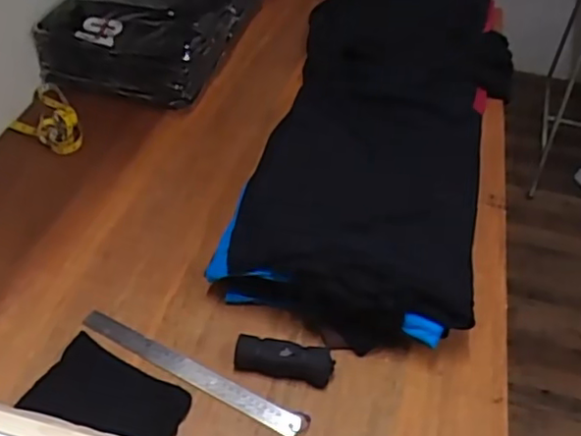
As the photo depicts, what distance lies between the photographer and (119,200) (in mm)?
1016

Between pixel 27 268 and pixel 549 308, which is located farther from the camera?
pixel 549 308

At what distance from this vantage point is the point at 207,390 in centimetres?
78.9

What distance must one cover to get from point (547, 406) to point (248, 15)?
51.03 inches

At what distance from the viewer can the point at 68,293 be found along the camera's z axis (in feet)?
2.912

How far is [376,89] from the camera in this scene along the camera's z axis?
3.628 feet

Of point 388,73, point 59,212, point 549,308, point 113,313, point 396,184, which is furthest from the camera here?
point 549,308

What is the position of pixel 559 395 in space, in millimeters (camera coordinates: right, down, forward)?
(756, 497, 1747)

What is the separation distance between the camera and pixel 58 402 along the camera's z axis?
0.748 metres

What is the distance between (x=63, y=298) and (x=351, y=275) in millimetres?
412

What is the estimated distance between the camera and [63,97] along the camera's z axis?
1189mm

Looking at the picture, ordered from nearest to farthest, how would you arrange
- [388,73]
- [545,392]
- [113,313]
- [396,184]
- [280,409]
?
[280,409], [113,313], [388,73], [396,184], [545,392]

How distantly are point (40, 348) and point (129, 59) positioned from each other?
0.551 m

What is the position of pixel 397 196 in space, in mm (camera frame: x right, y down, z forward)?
(232, -45, 1346)

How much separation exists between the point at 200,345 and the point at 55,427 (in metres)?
0.294

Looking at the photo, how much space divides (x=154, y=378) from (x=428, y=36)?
877 mm

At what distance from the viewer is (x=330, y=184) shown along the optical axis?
1.318m

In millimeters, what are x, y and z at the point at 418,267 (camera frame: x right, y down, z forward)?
(172, 67, 838)

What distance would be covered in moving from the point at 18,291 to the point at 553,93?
2.391 m

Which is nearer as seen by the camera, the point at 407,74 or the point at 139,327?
the point at 139,327

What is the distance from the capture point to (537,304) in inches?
76.66

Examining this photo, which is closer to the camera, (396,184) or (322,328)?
(322,328)

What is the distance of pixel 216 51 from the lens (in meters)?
1.226
